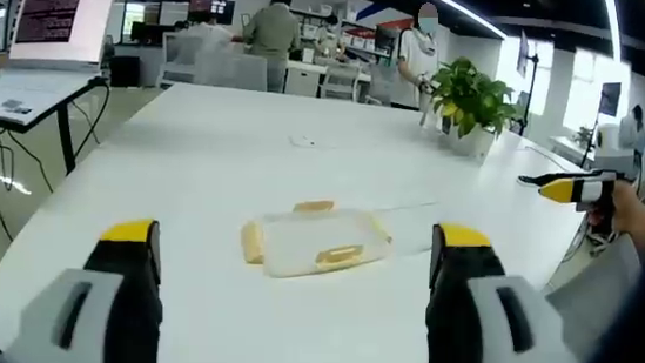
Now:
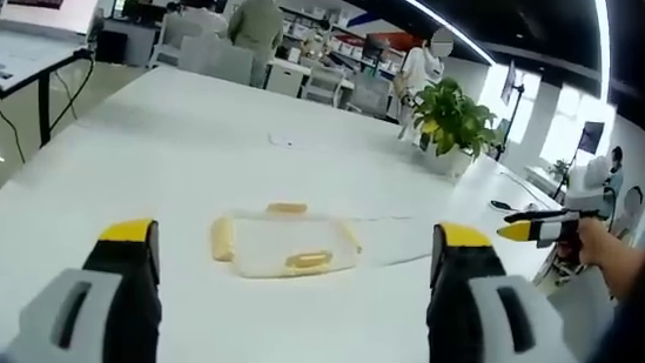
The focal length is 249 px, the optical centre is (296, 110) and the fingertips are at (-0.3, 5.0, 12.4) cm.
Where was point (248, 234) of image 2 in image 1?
[277, 236]
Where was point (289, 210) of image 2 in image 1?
[316, 208]
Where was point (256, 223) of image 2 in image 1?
[284, 225]
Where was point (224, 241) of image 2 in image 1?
[255, 245]
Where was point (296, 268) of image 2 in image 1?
[327, 263]
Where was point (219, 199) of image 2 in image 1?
[245, 205]
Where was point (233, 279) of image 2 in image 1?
[264, 279]
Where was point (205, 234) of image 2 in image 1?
[236, 240]
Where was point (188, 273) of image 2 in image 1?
[220, 276]
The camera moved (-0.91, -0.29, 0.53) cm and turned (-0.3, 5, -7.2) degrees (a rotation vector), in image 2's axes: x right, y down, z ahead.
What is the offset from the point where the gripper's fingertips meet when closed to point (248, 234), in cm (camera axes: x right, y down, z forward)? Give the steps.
Same point in image 1: (277, 236)
Lens distortion: too large to triangulate
Depth: about 29.4 cm
Right of the camera: about -6.3 cm
Down from the camera: about 16.3 cm
Offset = (right, down, depth) - fingertips = (-6.3, 16.3, 29.4) - (-0.3, 5.0, 12.4) = (-6.0, 11.3, 17.0) cm
Would closing now pinch that exact spot? no
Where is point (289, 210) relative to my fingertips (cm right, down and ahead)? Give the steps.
Same point in image 1: (316, 208)
Lens distortion: small
With the camera's turn undone = (316, 208) rotated by (0.3, -5, 7.2) degrees = (282, 207)
Shift in x = 282 - 289 = -7 px, too small to triangulate
Depth: about 34.2 cm
Right of the camera: about -1.1 cm
Down from the camera: about 14.6 cm
Offset = (right, down, depth) - fingertips = (-1.1, 14.6, 34.2) - (-0.3, 5.0, 12.4) = (-0.8, 9.6, 21.8) cm
Would closing now pinch that exact spot? no
